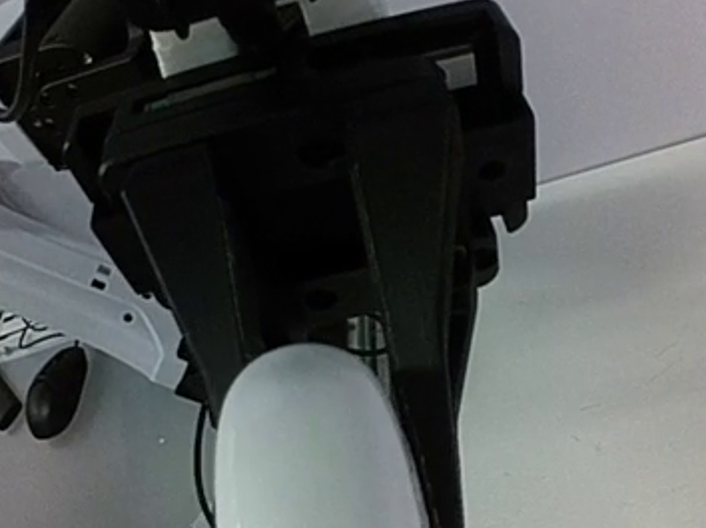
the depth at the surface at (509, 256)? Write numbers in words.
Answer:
Fifty-five centimetres.
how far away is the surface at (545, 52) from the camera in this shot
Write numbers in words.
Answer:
Forty-eight centimetres.
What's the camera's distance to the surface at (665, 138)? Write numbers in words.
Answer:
Fifty-four centimetres.
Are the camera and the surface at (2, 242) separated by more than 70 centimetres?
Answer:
No.
